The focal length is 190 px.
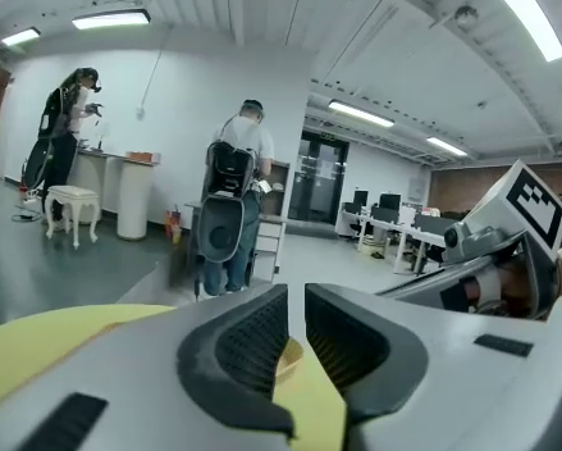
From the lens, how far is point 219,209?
139.7 cm

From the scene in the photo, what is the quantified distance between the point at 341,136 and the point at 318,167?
925 mm

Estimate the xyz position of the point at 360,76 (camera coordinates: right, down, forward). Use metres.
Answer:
(1.153, -2.151, 2.153)

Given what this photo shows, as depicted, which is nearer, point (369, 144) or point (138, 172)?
point (138, 172)

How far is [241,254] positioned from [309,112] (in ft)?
10.675

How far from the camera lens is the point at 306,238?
4.399 meters

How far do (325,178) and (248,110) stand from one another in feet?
11.085

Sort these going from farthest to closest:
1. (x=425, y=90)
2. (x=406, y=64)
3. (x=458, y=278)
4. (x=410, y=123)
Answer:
(x=410, y=123) → (x=425, y=90) → (x=406, y=64) → (x=458, y=278)

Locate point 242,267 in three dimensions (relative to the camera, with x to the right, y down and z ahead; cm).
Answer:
(-31.7, 34.7, 160.4)

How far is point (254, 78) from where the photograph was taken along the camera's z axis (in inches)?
73.28

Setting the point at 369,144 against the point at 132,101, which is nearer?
the point at 132,101

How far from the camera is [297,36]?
5.387 feet

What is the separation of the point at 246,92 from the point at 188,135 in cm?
82.3

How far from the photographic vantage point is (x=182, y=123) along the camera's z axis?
73.47 inches

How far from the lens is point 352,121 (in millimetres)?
3481

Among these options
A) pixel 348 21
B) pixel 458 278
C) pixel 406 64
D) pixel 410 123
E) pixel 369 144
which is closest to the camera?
pixel 458 278

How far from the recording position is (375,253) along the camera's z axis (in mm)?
3779

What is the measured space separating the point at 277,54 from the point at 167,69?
1384 millimetres

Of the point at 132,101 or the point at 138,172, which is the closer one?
the point at 138,172

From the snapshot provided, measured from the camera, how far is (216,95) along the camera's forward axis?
184.9cm

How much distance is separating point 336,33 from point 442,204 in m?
5.186

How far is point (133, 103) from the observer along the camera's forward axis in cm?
170.9

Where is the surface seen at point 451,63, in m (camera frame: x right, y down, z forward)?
(2.026, -1.840, 1.281)
